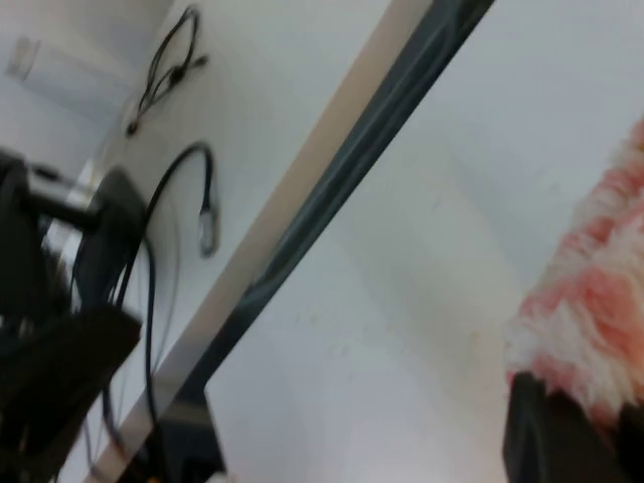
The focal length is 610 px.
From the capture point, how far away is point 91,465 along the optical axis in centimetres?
51.8

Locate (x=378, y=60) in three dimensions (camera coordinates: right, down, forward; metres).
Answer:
(0.044, -0.128, 0.416)

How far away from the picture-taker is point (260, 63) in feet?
1.75

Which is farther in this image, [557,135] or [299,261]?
[299,261]

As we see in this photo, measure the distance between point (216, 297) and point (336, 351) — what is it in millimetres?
147

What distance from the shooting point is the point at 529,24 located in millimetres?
316

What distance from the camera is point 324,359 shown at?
1.175ft

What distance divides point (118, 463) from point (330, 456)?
10.64 inches

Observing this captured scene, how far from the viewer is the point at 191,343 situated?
479mm

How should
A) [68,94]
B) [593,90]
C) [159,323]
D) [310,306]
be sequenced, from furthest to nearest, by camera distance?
[68,94]
[159,323]
[310,306]
[593,90]

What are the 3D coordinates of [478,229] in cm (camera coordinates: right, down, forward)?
(8.1, -0.9, 29.9)

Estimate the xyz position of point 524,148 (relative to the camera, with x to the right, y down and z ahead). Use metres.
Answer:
(0.101, -0.048, 0.293)

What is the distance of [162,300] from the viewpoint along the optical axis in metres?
0.53

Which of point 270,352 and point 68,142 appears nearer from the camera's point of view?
point 270,352

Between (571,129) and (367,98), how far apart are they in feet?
0.57

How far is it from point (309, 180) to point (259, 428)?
0.576 feet

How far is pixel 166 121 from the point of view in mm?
681

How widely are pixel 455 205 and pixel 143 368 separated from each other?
1.005ft

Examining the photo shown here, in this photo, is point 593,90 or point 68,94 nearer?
point 593,90

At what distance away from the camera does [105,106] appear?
906 mm

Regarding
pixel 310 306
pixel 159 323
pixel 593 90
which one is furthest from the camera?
pixel 159 323

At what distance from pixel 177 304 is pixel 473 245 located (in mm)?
281

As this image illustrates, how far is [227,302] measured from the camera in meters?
0.47
